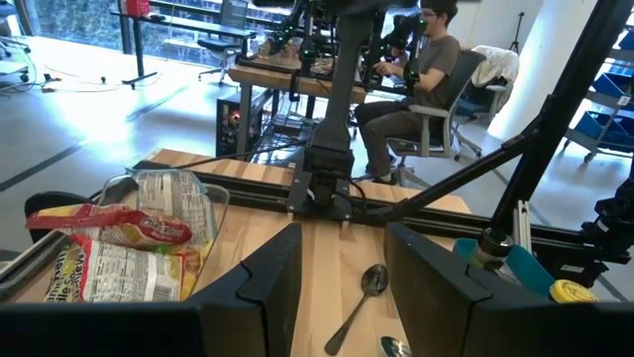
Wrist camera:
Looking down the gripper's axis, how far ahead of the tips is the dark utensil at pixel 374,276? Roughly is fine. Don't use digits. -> Three hundred fifteen millimetres
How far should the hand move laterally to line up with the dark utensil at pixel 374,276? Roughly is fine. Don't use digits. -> Right seventy-four millimetres
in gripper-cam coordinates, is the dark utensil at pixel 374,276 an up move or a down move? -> Down
